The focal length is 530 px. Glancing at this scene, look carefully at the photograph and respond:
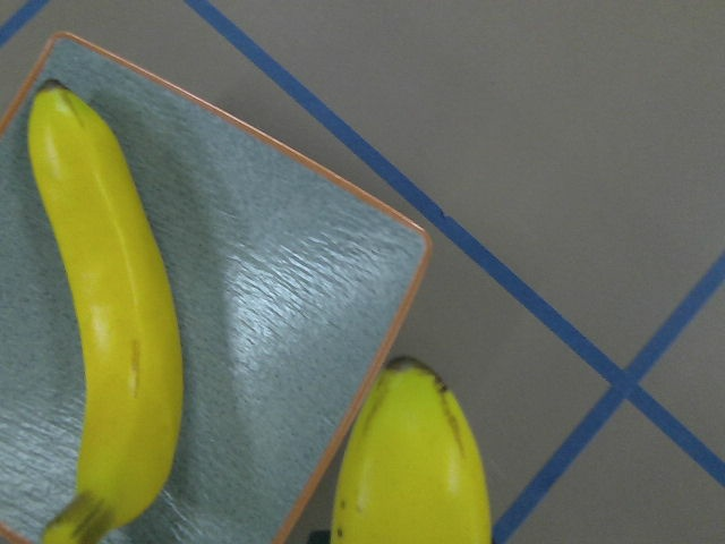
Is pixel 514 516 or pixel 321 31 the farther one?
pixel 321 31

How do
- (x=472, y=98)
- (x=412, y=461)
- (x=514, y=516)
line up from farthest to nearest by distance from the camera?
(x=472, y=98) > (x=514, y=516) > (x=412, y=461)

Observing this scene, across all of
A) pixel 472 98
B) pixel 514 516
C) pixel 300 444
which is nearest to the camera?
pixel 300 444

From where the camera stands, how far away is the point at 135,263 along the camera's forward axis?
0.230 metres

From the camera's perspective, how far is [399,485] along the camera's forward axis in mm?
144

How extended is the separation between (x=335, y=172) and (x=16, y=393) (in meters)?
0.197

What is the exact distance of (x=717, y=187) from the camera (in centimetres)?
30.4

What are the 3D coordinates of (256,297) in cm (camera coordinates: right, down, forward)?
(-5.0, 1.1, 24.7)

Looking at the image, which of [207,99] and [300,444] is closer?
[300,444]

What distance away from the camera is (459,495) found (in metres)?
0.144

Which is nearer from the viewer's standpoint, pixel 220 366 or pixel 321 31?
pixel 220 366

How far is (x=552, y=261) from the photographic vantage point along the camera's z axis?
0.300 meters

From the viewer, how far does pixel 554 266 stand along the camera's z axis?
0.984 feet

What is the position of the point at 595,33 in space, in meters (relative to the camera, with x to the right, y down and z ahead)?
(0.141, -0.145, 0.317)

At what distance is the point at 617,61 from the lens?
314 mm

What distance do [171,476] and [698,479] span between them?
0.898 feet

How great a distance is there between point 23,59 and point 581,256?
35.6 centimetres

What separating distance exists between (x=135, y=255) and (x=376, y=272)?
0.350 ft

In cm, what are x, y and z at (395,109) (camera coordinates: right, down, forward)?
(2.0, -9.8, 31.3)

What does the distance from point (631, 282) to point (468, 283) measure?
0.302ft

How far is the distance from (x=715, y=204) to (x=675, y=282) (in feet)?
0.172

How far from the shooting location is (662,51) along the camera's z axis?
0.314 metres

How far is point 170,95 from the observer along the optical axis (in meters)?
0.250
